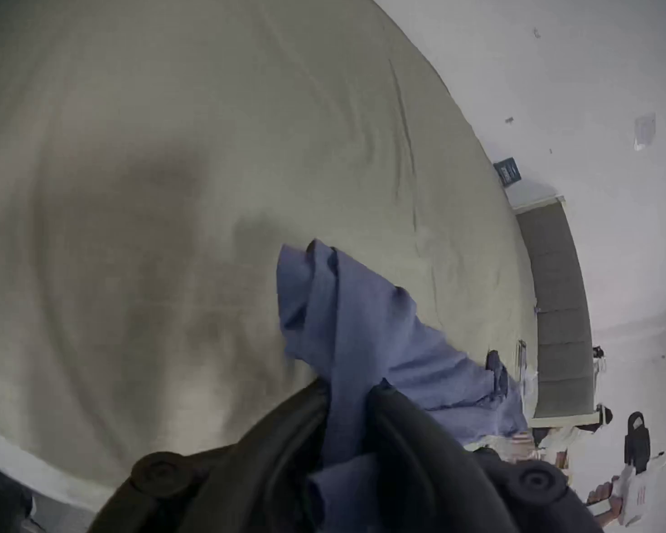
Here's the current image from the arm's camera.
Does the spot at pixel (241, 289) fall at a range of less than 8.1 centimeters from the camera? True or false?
false
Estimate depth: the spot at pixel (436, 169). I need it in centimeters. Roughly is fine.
40
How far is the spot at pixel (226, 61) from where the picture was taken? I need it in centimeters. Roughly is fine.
16
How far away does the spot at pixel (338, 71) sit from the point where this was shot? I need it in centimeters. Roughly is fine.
26
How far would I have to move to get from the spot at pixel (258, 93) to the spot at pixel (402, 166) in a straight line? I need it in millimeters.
203
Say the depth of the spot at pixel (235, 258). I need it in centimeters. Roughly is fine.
15
